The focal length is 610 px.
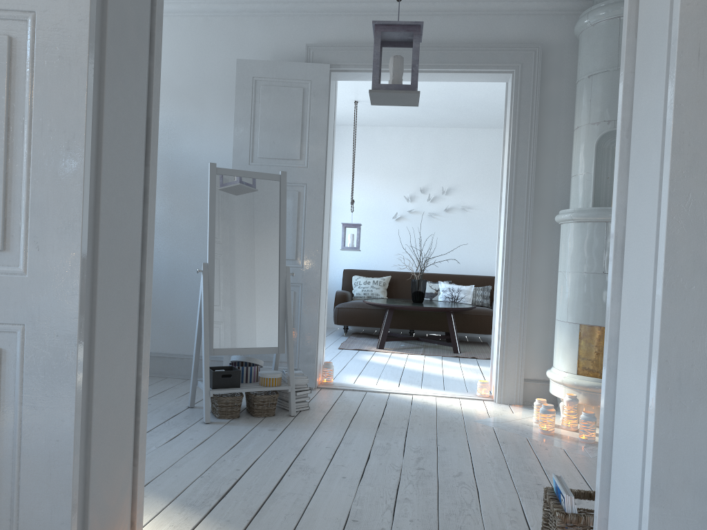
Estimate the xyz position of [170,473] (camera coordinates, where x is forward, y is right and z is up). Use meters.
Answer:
(2.64, -0.79, -0.85)

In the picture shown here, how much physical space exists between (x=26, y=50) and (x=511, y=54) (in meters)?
3.53

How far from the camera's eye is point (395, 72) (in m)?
2.74

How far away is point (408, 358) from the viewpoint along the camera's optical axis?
6.13 metres

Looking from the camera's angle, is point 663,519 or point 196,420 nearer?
point 663,519

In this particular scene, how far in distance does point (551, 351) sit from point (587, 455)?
120cm

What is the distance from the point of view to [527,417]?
391 centimetres

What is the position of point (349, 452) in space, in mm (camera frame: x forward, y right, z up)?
(3044, -19, -876)

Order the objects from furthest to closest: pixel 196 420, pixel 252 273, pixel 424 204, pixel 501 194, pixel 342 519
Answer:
pixel 424 204 > pixel 501 194 > pixel 252 273 > pixel 196 420 > pixel 342 519

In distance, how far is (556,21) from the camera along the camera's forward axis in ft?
13.9

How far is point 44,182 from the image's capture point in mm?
1410

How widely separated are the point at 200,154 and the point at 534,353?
2.85m

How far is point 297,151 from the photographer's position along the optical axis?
14.4 ft

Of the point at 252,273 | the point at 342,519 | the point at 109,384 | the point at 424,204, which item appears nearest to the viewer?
the point at 109,384

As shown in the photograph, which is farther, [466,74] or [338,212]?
[338,212]

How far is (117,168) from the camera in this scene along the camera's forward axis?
5.11 ft

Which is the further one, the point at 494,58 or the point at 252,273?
the point at 494,58

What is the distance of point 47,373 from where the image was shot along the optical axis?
1.42 m

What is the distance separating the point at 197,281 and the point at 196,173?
82cm

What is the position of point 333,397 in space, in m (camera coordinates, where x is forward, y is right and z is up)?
(4.23, -0.14, -0.84)

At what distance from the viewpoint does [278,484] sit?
2.61m

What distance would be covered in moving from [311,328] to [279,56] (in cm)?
202

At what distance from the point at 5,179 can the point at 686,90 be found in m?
1.49
